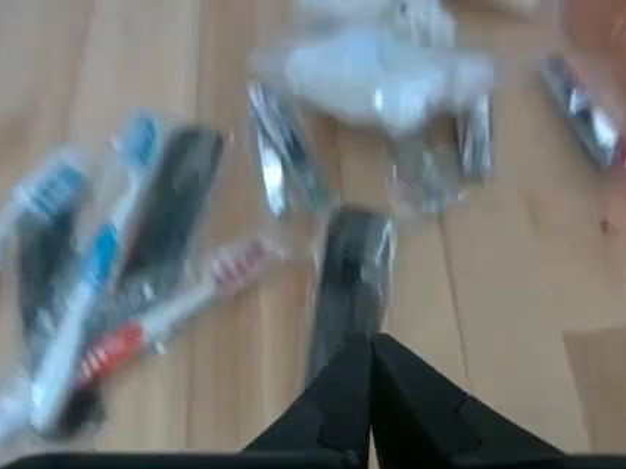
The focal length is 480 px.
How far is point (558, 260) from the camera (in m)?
0.22
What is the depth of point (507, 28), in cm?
27.6
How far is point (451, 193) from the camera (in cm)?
23.6
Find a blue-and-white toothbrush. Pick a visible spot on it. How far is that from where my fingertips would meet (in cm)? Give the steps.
Where the fingertips would meet: pixel (375, 353), depth ≈ 11.0 cm
Blue-and-white toothbrush: pixel (140, 142), depth ≈ 25.9 cm
Ahead = object depth − fingertip depth = 25.9 − 11.0 = 14.9 cm
Right of the fingertips ≈ -11.4 cm
Down from the fingertips ≈ -8.9 cm
Distance = √(ahead² + right² + down²) = √(14.9² + (-11.4)² + (-8.9)²) = 20.8 cm
